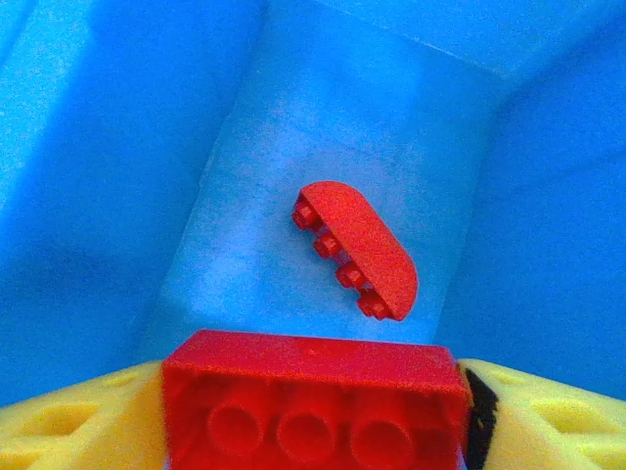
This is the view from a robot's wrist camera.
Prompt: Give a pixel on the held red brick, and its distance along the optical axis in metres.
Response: x=313, y=382, 0.075 metres

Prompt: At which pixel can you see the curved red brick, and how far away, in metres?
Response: x=358, y=250, 0.145 metres

